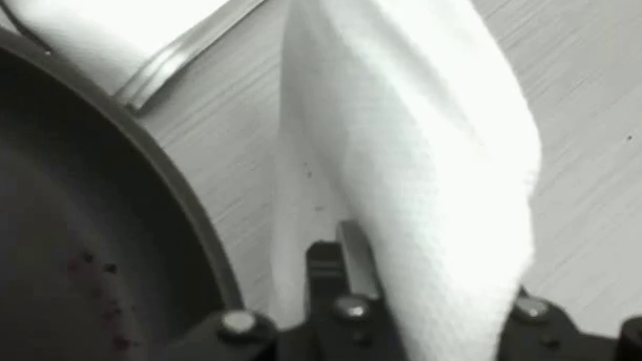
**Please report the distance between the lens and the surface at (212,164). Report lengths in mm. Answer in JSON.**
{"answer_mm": 332}

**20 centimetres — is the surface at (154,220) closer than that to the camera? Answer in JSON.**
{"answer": false}

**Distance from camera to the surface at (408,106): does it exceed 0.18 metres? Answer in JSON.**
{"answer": false}

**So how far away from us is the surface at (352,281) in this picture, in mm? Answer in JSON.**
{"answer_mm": 145}

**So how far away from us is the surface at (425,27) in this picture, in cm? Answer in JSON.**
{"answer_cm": 14.6}

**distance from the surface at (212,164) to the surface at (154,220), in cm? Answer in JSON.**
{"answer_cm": 4.4}

